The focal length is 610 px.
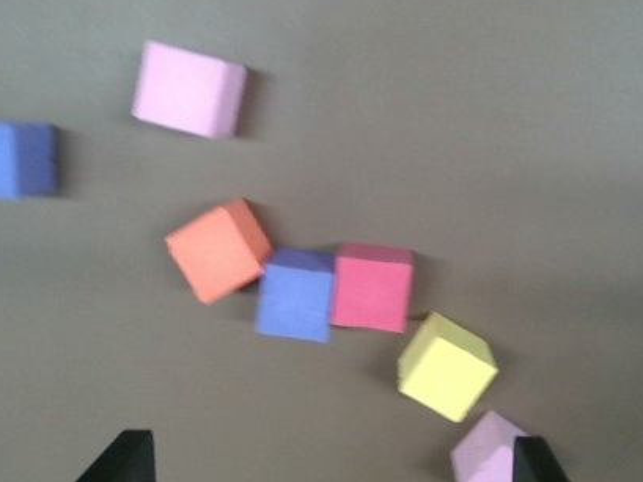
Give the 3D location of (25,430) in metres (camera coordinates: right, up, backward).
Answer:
(-0.294, -0.190, -0.633)

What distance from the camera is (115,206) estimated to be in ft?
1.876

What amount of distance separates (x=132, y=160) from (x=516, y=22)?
35.6 centimetres

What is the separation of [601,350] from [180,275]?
0.400 metres

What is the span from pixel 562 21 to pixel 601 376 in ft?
1.066

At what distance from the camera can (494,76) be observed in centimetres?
50.9

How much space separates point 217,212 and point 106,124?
0.145 m

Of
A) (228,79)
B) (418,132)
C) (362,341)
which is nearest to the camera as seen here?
(228,79)

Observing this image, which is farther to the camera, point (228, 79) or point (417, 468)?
point (417, 468)

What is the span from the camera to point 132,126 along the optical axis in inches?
21.80

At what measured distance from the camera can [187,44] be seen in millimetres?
533

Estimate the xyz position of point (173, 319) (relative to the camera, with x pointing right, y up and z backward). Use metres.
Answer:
(-0.139, -0.074, -0.591)

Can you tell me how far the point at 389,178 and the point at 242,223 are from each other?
0.133 m

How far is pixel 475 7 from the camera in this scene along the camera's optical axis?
0.499 m

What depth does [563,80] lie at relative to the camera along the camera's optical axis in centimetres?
50.3

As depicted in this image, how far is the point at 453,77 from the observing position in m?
0.513

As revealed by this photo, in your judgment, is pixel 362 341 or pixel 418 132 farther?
pixel 362 341

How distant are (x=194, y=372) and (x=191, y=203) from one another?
0.544ft

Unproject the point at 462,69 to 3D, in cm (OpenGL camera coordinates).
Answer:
(12.1, 14.6, -51.1)

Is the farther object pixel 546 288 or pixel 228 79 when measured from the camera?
pixel 546 288

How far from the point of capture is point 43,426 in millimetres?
630

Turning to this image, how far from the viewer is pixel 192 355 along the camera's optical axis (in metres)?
0.596

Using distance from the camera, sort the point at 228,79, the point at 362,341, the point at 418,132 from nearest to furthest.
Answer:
the point at 228,79, the point at 418,132, the point at 362,341
